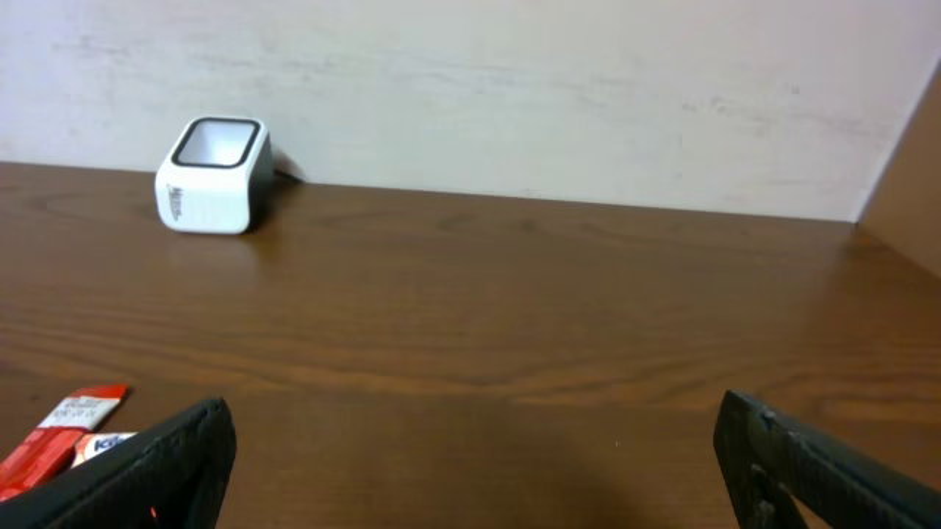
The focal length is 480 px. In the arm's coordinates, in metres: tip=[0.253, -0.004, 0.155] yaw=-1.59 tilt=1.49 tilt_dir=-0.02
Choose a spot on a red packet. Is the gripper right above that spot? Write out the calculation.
Red packet: at (40, 457)
Spot straight below the gripper: below the image
Error right in the image ≈ -0.217 m
Error up in the image ≈ 0.098 m
Image right, in the arm's axes = (cos(yaw), sin(yaw)) = (cos(-1.59), sin(-1.59)) = (-0.019, -1.000)
Image up, in the arm's axes = (-sin(yaw), cos(yaw)) = (1.000, -0.019)
Move = error right × image right + error up × image up = -0.217 × (-0.019, -1.000) + 0.098 × (1.000, -0.019) = (0.102, 0.215) m
Target = tip + move = (0.253, -0.004) + (0.102, 0.215) = (0.355, 0.211) m
Length of the move = √(0.102² + 0.215²) = 0.238 m
Lined up (within 0.02 m)? 0.238 ≥ 0.02, so no
